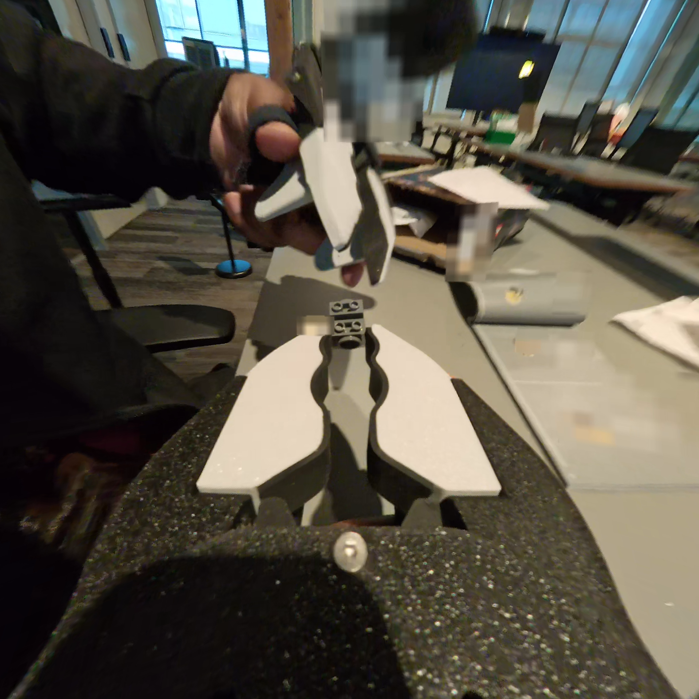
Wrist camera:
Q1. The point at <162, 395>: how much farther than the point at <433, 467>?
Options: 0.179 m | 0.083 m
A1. 0.179 m

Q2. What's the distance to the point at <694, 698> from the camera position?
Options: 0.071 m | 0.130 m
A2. 0.130 m

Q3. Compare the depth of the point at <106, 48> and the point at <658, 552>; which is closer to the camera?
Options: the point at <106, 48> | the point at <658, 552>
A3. the point at <658, 552>

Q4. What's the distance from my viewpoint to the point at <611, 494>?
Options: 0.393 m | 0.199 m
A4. 0.199 m

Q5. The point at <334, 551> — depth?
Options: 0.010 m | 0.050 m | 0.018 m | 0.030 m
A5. 0.050 m

